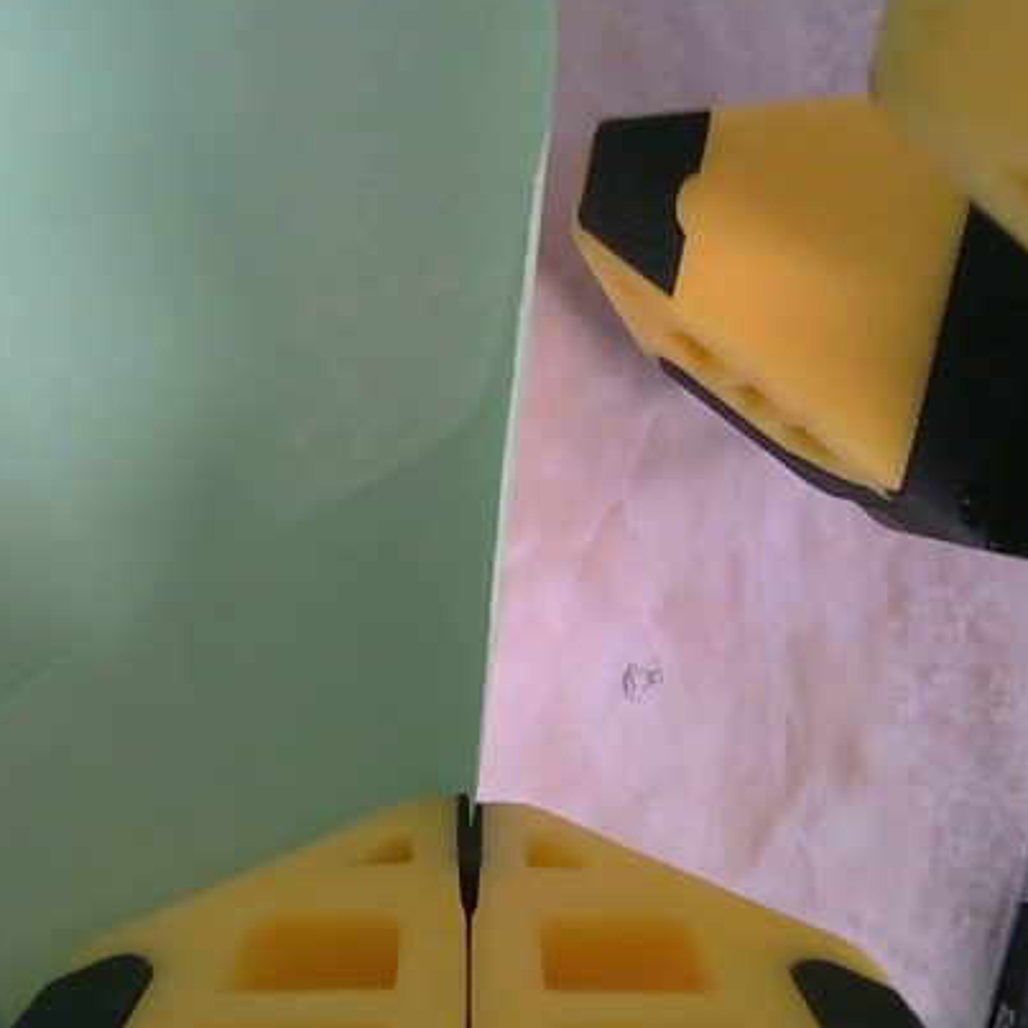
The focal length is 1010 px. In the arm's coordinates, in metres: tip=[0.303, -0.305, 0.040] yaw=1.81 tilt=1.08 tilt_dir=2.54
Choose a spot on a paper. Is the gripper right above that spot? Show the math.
Paper: pixel (123, 276)
Spot straight below the gripper: (307, 830)
Offset right in the image: about -0.025 m
Offset up in the image: about 0.053 m
Image right, in the arm's axes = (cos(yaw), sin(yaw)) = (cos(1.81), sin(1.81)) = (-0.237, 0.972)
Image up, in the arm's axes = (-sin(yaw), cos(yaw)) = (-0.972, -0.237)
Move = offset right * image right + offset up * image up = -0.025 * (-0.237, 0.972) + 0.053 * (-0.972, -0.237) = (-0.046, -0.037) m
Target = tip + move = (0.303, -0.305) + (-0.046, -0.037) = (0.257, -0.342) m
Distance to move = sqrt((-0.046)^2 + (-0.037)^2) = 0.059 m
Lined up (within 0.02 m)? 0.059 >= 0.02, so no
